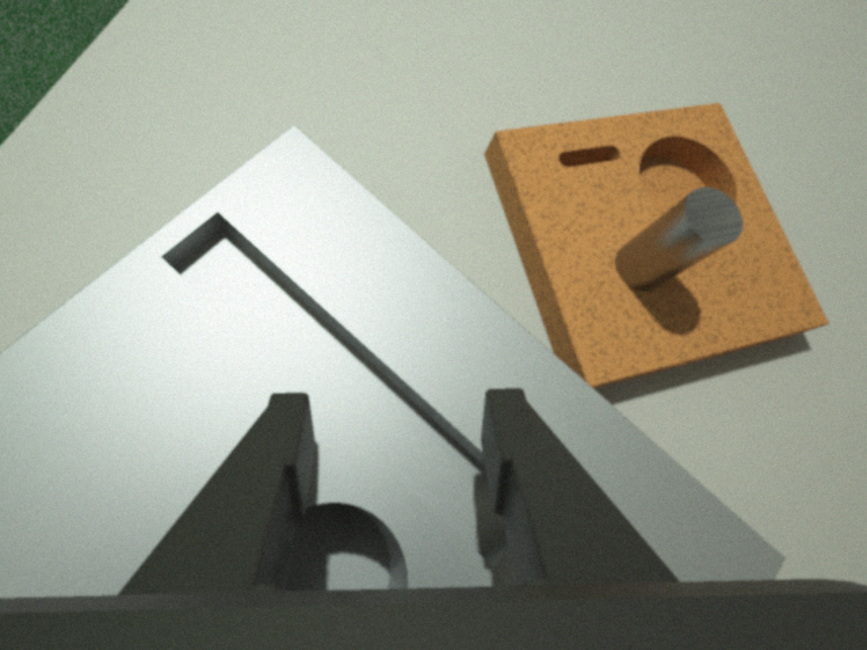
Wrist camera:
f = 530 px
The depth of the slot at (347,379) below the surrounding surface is 1.0 centimetres.
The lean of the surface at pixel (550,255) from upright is 89 deg.
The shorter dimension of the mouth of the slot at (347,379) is 2.0 centimetres.
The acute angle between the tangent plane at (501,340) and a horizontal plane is 0 deg.
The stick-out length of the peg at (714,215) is 3.7 centimetres.
